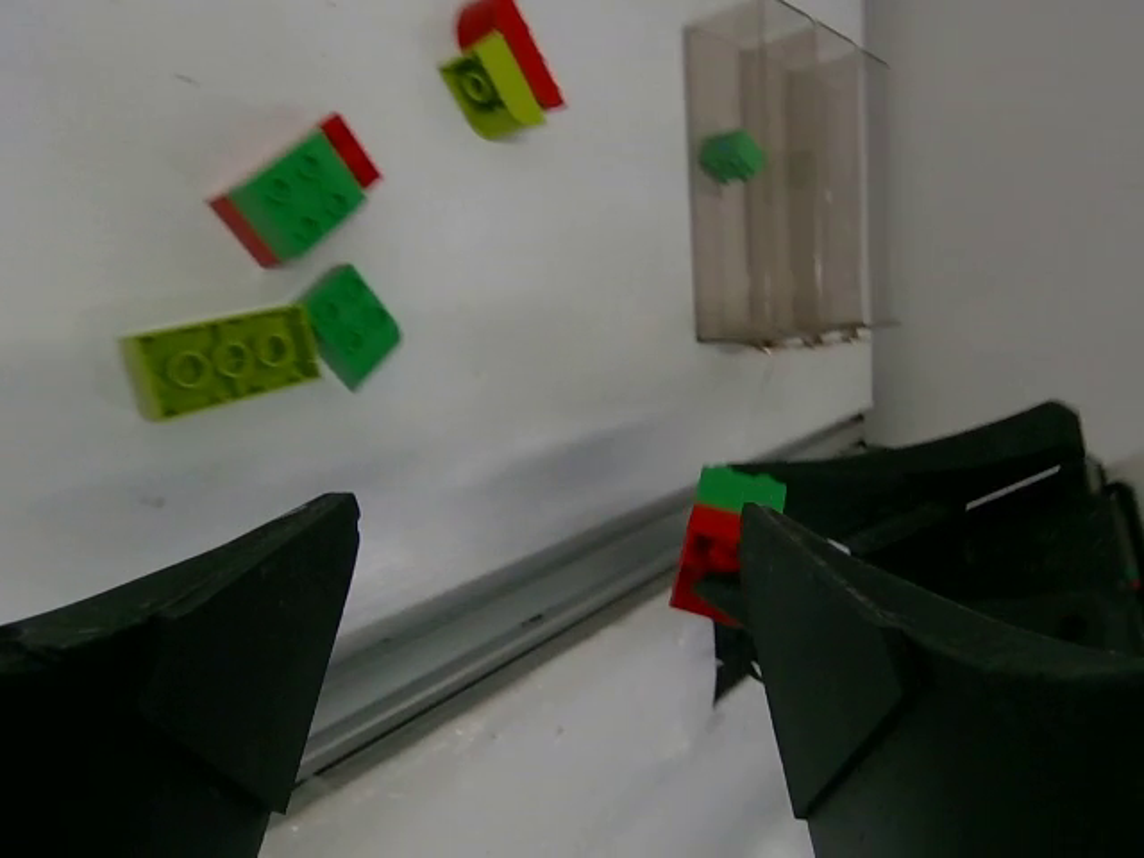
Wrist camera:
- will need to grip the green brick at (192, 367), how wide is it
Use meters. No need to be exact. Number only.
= 0.03
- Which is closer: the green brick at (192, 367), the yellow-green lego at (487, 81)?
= green brick
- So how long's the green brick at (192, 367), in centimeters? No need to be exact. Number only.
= 7
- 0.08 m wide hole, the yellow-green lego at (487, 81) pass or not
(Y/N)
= Y.
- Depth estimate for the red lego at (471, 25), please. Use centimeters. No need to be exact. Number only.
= 34
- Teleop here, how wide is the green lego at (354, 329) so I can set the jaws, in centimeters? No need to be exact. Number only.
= 4
